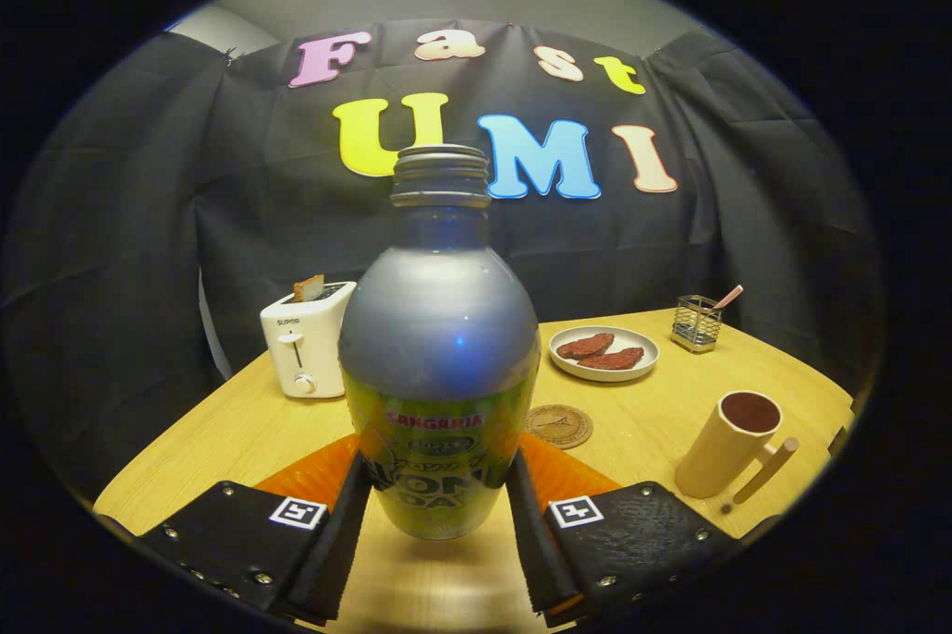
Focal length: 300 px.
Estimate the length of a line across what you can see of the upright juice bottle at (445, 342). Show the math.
Physical size: about 5.9 cm
Opposite edges: (342, 324), (539, 359)
Apparent size = sqrt((539 - 342)^2 + (359 - 324)^2) = 200 px
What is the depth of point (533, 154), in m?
0.702
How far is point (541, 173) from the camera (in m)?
0.718
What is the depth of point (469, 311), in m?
0.076
